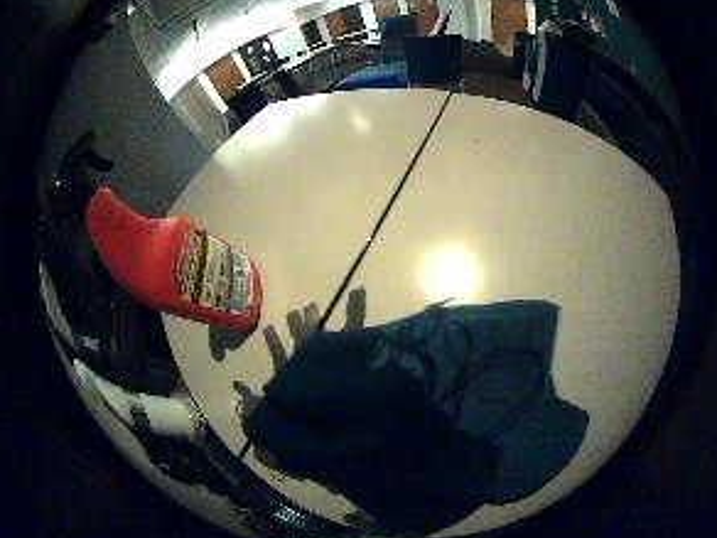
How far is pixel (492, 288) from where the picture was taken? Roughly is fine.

161 mm.

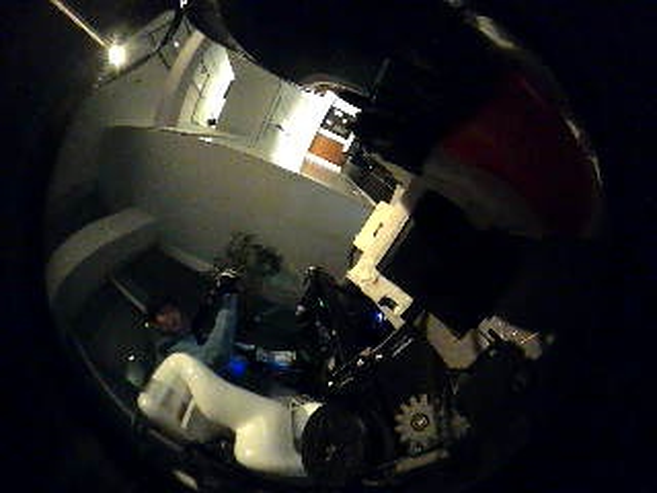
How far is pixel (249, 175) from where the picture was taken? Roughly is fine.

1570 mm.

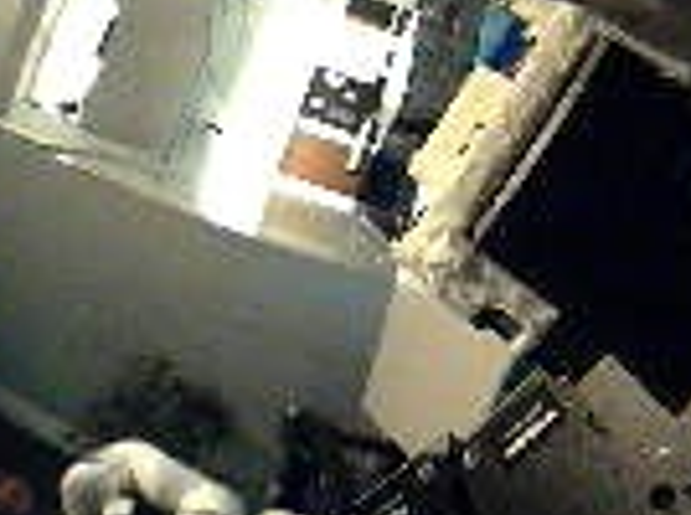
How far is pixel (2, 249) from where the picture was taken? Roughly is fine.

2166 mm.

